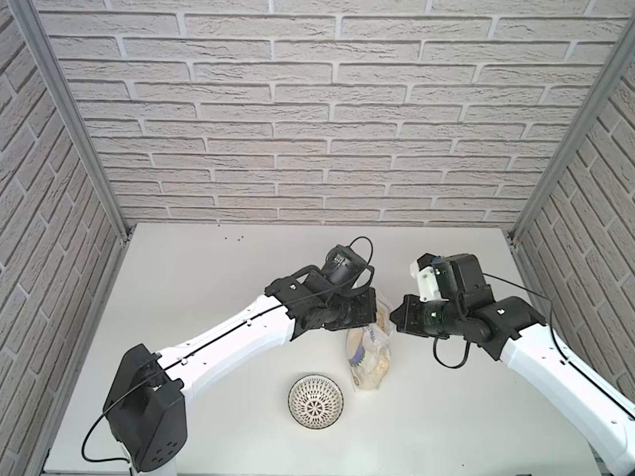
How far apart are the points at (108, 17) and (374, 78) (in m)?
0.555
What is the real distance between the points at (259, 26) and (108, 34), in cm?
31.0
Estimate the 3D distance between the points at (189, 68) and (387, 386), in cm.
81.8
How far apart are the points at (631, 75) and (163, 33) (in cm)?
96.0
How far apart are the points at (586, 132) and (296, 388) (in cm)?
89.5
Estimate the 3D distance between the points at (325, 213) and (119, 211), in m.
0.598
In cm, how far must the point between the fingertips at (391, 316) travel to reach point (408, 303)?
11.1
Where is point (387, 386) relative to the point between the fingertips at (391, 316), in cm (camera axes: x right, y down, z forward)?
1.3, 16.7, 10.6
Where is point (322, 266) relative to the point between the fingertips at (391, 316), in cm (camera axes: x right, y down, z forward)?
-14.5, -9.5, -15.9
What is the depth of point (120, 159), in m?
1.082
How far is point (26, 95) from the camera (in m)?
0.827
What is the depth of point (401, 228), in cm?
123.8
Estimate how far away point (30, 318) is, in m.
0.839
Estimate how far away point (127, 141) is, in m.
1.036
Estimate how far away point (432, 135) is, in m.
1.021
